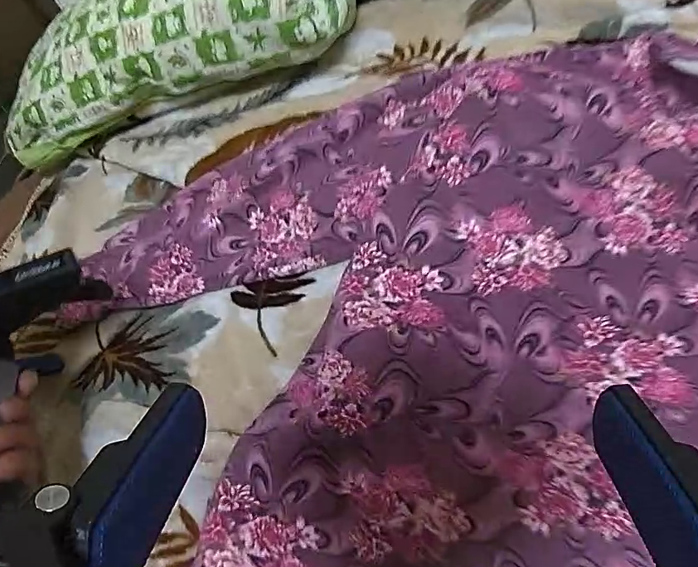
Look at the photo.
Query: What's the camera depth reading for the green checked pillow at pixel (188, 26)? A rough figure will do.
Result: Around 458 mm.
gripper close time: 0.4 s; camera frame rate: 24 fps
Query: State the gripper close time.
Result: The gripper close time is 0.4 s.
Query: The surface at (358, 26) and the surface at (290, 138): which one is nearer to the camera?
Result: The surface at (290, 138).
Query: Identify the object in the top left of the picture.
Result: A green and white pillow.
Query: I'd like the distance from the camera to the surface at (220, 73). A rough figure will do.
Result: Around 492 mm.
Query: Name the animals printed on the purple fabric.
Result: It has flowers, not animals.
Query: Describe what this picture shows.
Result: A purple floral garment is spread out on a leaf-patterned blanket beside a green and white pillow, with gripper jaws in the foreground and part of a hand at the left edge.
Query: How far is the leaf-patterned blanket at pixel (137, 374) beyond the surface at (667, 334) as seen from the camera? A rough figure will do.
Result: Around 129 mm.
